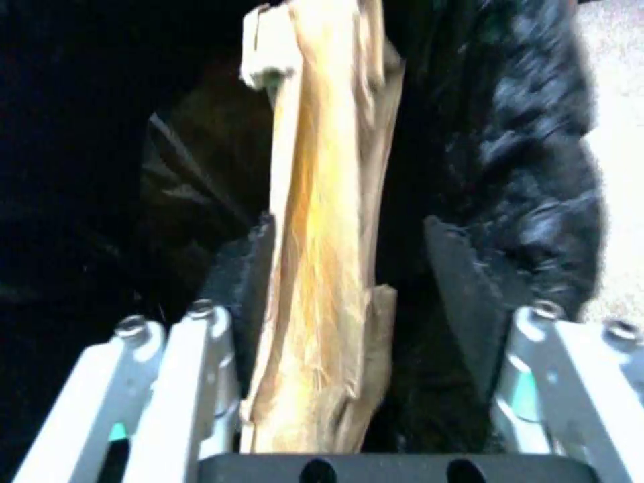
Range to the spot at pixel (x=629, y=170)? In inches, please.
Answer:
19 inches
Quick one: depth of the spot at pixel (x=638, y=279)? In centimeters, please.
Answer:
39 centimeters
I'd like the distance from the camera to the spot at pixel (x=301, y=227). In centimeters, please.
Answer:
15 centimeters
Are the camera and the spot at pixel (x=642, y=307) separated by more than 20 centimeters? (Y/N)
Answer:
Y
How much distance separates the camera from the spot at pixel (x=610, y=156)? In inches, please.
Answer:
20 inches
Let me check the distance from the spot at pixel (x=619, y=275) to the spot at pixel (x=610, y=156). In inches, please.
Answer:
8 inches
